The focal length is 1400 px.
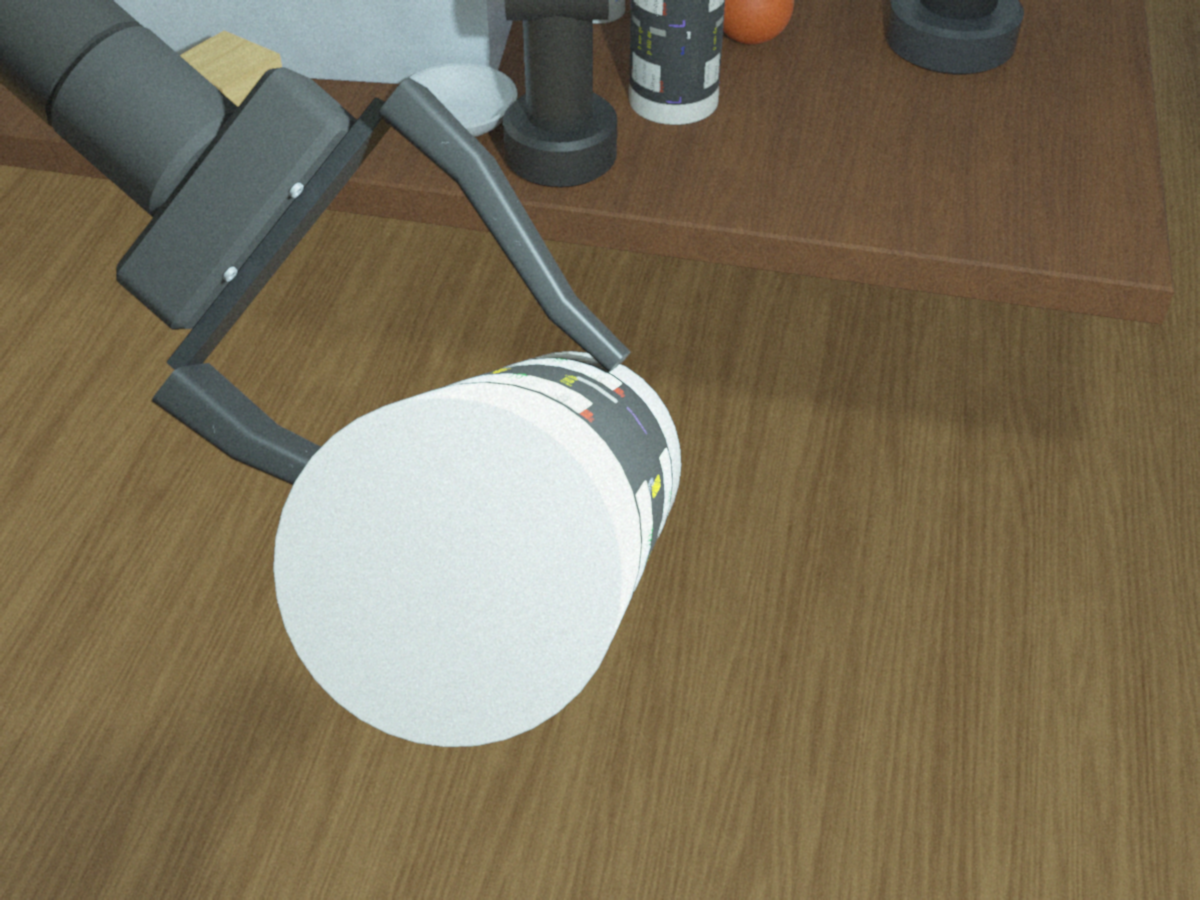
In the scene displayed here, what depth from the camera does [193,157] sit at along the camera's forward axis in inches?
16.95

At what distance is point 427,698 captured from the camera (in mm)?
302

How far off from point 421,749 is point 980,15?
1000 mm

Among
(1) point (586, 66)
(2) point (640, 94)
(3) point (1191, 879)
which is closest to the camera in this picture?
(1) point (586, 66)

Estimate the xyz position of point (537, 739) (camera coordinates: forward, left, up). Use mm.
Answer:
(1603, 72, -332)

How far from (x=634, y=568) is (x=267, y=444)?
16.9 centimetres

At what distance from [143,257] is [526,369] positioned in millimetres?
138

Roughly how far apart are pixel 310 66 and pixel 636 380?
2.111 feet

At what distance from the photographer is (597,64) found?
1031 mm

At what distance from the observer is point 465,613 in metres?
0.299

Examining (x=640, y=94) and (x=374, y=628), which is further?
(x=640, y=94)

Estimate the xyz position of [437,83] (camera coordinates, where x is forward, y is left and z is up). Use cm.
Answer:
(98.9, 11.5, 26.0)

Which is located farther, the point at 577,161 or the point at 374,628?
the point at 577,161

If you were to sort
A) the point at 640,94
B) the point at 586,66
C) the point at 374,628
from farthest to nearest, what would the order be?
the point at 640,94 → the point at 586,66 → the point at 374,628

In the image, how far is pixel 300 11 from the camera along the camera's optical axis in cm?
98.0

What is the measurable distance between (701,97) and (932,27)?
0.181 meters

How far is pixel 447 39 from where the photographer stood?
0.983 meters

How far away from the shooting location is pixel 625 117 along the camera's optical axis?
983 millimetres

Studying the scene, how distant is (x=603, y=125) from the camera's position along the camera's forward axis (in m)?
0.914

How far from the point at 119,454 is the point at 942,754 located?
1148 millimetres

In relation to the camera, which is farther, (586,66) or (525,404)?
(586,66)

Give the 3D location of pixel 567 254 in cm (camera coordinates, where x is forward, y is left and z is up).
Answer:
(221.8, 5.2, 31.0)

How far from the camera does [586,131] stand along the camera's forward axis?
2.981ft
